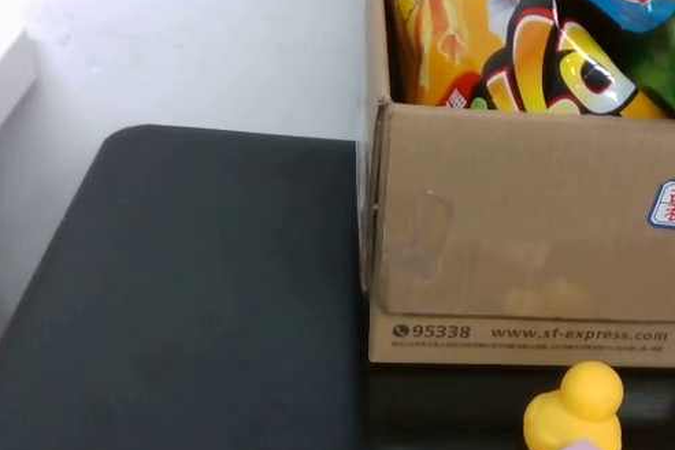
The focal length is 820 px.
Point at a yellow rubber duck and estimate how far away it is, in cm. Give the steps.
Position in the image: (574, 413)
Opposite edges: (526, 411), (616, 411)
Span in the image = 616 - 526 = 90 px
Physical span ≈ 4.3 cm
Depth = focal length · physical span / span in the image = 820 · 4.3 / 90 = 39.2 cm
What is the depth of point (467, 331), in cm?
43.1
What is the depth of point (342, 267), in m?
0.509
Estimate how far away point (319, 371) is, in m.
0.436
